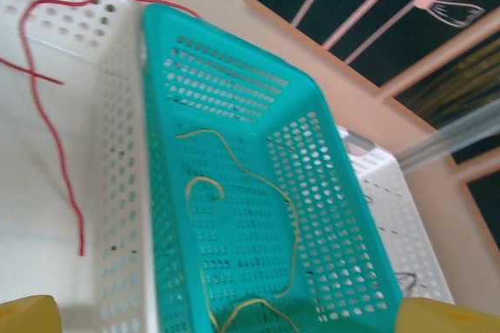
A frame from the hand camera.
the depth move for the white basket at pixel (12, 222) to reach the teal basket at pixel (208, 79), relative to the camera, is farther
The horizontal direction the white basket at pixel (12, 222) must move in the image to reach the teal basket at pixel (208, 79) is right.
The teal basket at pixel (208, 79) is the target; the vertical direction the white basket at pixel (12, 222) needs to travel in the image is up.
